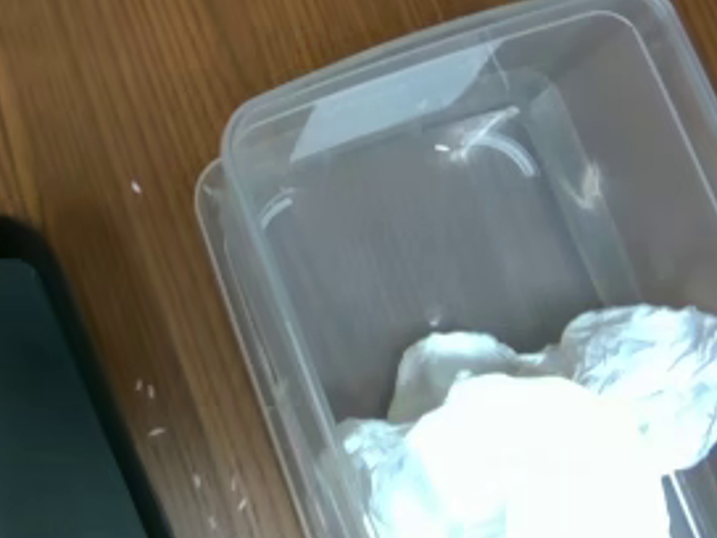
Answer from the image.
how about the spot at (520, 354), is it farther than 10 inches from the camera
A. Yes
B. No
A
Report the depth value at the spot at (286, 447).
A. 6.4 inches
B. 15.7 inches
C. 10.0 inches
B
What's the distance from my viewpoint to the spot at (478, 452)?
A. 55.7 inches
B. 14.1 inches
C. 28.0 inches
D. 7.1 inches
B
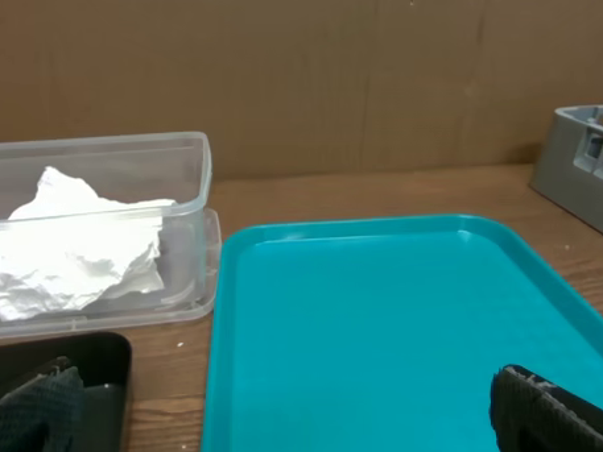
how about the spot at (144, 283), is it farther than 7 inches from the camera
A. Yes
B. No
A
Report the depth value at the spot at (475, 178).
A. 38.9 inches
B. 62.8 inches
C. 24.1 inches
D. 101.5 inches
C
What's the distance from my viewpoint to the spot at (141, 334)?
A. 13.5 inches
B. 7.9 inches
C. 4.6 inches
A
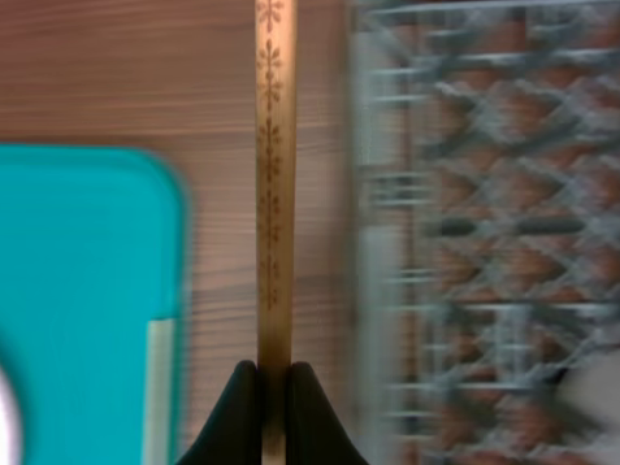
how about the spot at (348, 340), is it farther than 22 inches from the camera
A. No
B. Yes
A
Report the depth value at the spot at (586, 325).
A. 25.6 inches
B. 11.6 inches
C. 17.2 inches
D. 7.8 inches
B
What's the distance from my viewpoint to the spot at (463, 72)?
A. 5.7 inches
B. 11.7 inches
B
